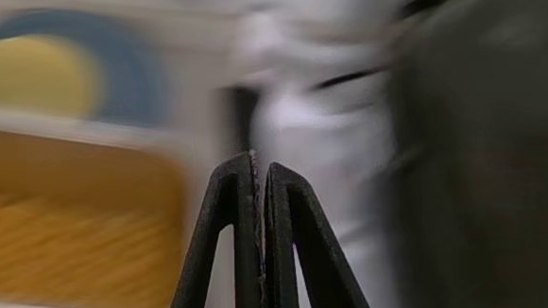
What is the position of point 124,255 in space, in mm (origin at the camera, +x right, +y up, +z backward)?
(-118, -80, -465)

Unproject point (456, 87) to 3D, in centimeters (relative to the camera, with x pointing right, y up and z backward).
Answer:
(12.8, 4.6, -46.1)

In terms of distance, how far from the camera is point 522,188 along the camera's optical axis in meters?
0.408

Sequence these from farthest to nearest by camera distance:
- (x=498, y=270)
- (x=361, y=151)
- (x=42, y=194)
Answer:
(x=361, y=151)
(x=42, y=194)
(x=498, y=270)

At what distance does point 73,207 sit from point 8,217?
5.2 cm

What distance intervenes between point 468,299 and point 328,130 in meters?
0.244

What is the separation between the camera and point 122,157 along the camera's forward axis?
18.08 inches

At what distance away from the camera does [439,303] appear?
40.3cm

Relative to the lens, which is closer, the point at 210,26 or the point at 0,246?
the point at 0,246

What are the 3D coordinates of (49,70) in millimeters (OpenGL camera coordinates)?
(-204, 76, -543)

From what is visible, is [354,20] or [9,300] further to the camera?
[354,20]

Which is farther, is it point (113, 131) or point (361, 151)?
point (361, 151)

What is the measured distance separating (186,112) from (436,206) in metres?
0.277

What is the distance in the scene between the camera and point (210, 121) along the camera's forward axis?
60.1 centimetres

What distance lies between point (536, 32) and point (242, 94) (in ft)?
0.883

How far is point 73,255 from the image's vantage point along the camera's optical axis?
0.453 meters

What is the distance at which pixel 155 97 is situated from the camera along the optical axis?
1.894ft

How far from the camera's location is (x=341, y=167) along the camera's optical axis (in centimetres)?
56.8

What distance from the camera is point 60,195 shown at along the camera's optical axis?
1.568 feet

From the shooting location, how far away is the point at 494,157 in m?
0.422

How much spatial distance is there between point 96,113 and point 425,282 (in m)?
0.303

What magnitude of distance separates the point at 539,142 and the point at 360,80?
0.221m

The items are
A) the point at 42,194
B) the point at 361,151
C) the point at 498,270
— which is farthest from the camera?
the point at 361,151
